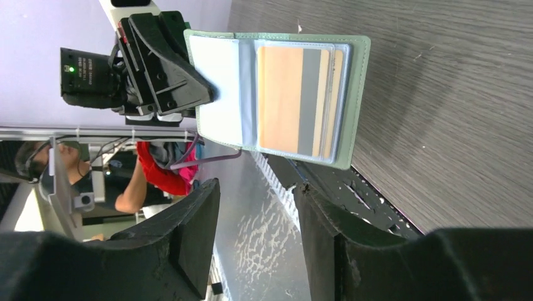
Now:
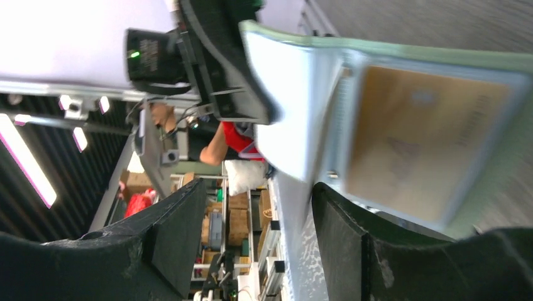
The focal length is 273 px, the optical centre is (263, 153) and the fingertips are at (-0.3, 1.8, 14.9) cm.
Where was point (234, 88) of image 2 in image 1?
[177, 84]
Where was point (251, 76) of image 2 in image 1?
[194, 70]
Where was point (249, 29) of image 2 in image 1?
[191, 33]
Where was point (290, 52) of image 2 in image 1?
[223, 44]
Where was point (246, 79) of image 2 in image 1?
[190, 72]
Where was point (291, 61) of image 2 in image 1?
[224, 52]
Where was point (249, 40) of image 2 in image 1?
[191, 43]
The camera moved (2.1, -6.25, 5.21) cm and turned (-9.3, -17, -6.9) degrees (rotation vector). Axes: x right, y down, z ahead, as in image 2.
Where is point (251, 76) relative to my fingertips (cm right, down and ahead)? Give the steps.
Match in image 1: (194, 70)
Lens distortion: small
Corrected for the turn = (194, 70) rotated by (9.3, 17, 6.9) degrees = (288, 18)
Parallax in y = 18 - 76 = -58 px
Pixels from centre = 18 - 153 = -135 px
Depth = (focal length * move down - pixels from centre * move ahead) / parallax = (273 * (-6.25) - (-135) * 5.21) / (-58) = (-1706.25 - (-703.35)) / (-58) = -1002.9 / (-58) = 17.3 cm
Right of the camera = (x - centre x) * depth / focal length = (251 - 263) * 17.3 / 273 = -0.8 cm
Down from the camera = (y - centre y) * depth / focal length = (76 - 153) * 17.3 / 273 = -4.9 cm
Offset = (right, down, depth) - fingertips = (-0.8, -4.9, 17.3) - (-0.3, 1.8, 14.9) = (-0.5, -6.7, 2.4) cm
Between the fingers? no
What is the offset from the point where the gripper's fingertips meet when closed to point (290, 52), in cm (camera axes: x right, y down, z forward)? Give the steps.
Match in image 1: (223, 44)
Lens distortion: small
Corrected for the turn = (223, 44) rotated by (9.3, 17, 6.9) degrees = (322, -12)
Parallax in y = -12 - 52 = -64 px
Pixels from centre = -12 - 153 = -165 px
Depth = (focal length * move down - pixels from centre * move ahead) / parallax = (273 * (-6.25) - (-165) * 5.21) / (-64) = (-1706.25 - (-859.65)) / (-64) = -846.6 / (-64) = 13.2 cm
Right of the camera = (x - centre x) * depth / focal length = (290 - 263) * 13.2 / 273 = 1.3 cm
Down from the camera = (y - centre y) * depth / focal length = (52 - 153) * 13.2 / 273 = -4.9 cm
Offset = (right, down, depth) - fingertips = (1.3, -4.9, 13.2) - (-0.3, 1.8, 14.9) = (1.6, -6.7, -1.7) cm
Between the fingers? no
